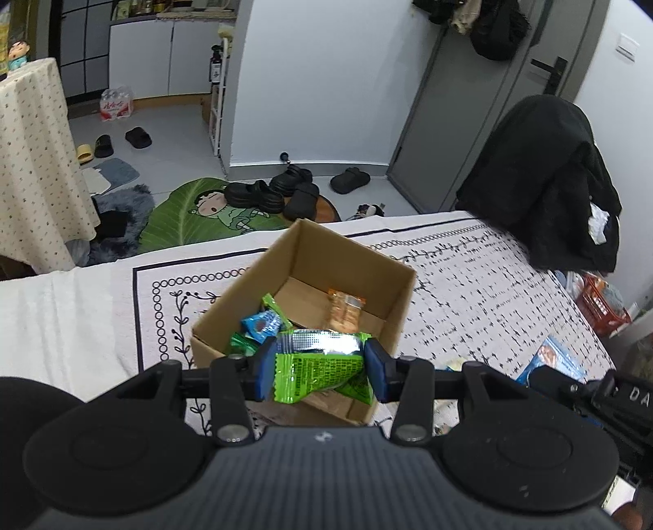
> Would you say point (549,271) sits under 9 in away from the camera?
no
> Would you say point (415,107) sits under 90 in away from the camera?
yes
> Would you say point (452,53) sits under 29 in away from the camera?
no
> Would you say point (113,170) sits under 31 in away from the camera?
no
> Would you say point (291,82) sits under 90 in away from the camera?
yes
